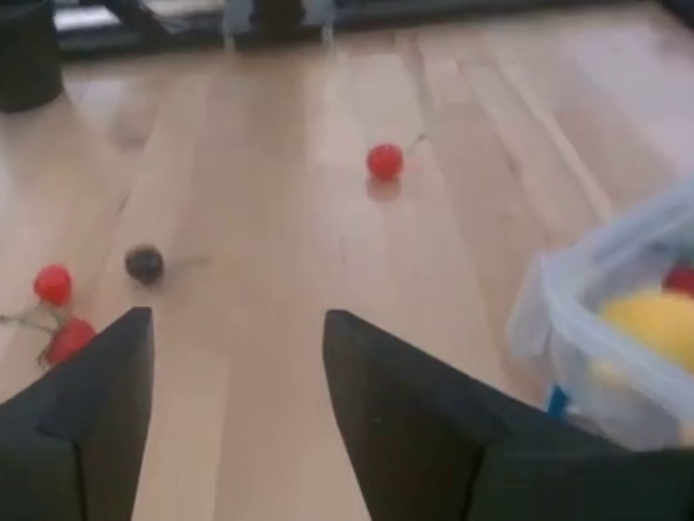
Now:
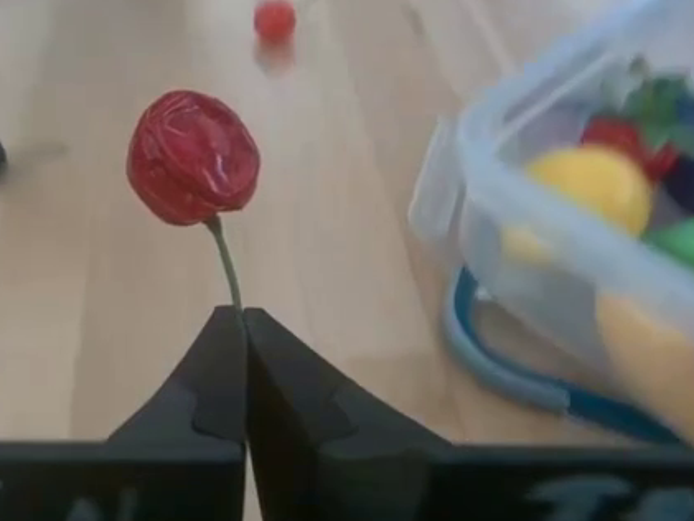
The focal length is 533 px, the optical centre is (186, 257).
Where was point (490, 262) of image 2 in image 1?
[578, 380]
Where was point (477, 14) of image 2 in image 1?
[571, 158]
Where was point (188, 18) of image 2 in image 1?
[310, 156]
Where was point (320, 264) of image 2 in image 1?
hidden
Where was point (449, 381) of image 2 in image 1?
hidden
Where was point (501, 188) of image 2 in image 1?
[580, 325]
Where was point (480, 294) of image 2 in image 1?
[571, 410]
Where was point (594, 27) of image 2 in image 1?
[667, 192]
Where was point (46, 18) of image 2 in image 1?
[192, 152]
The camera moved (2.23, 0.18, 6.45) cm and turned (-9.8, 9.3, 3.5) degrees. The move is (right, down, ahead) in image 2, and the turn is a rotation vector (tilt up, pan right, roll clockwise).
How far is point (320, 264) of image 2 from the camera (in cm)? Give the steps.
Same point in image 1: hidden, so can't triangulate
Estimated depth ≈ 23.0 cm
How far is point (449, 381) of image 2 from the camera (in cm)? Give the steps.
Same point in image 1: hidden, so can't triangulate
Estimated depth ≈ 19.4 cm
